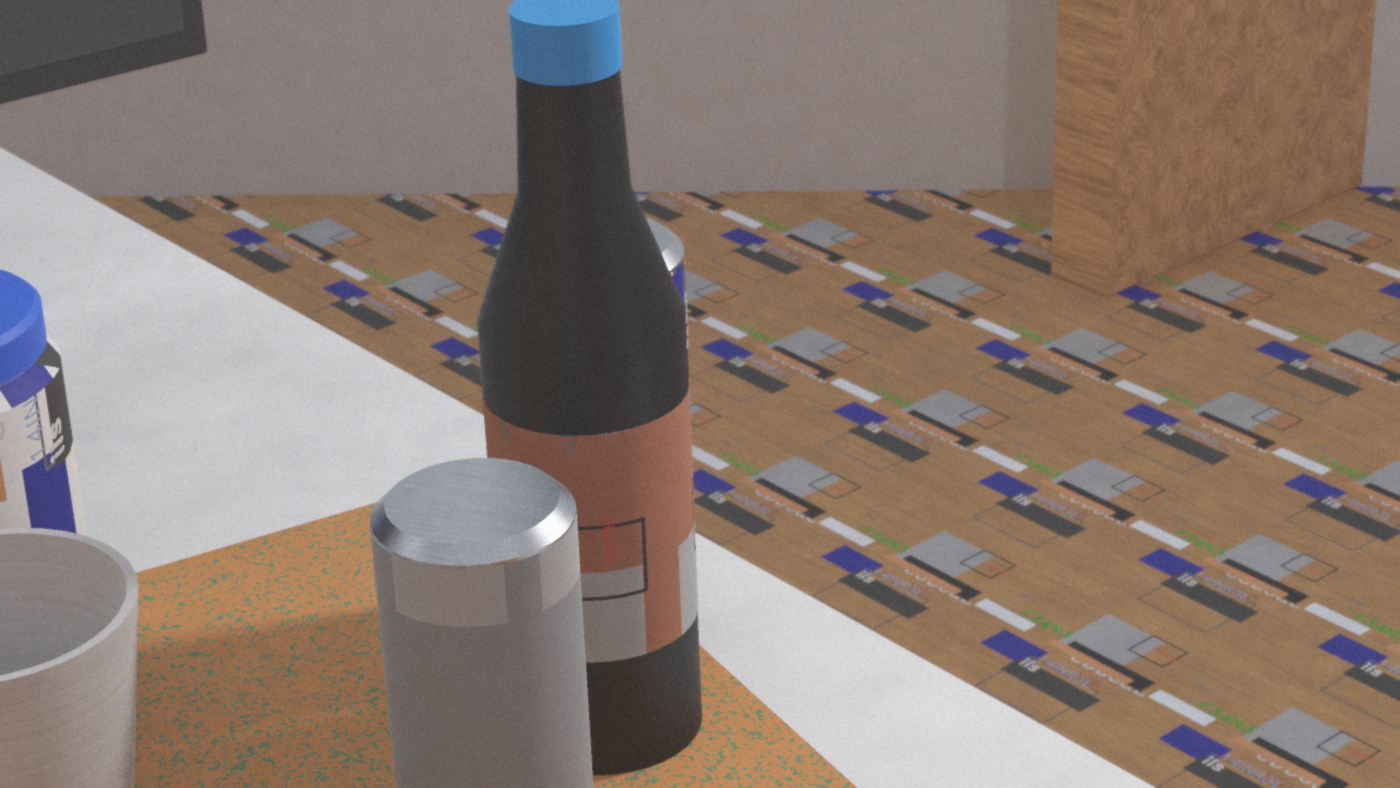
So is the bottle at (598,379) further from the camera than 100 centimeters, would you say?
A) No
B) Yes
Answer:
A
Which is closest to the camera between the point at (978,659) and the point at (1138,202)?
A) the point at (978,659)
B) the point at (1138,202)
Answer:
A
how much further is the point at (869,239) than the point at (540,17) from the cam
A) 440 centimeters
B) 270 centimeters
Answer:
B
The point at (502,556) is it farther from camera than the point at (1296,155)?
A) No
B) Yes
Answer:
A
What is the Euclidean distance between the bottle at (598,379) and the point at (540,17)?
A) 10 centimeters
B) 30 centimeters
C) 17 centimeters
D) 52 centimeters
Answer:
A
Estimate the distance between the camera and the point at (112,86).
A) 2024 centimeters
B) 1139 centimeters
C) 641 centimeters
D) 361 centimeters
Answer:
D
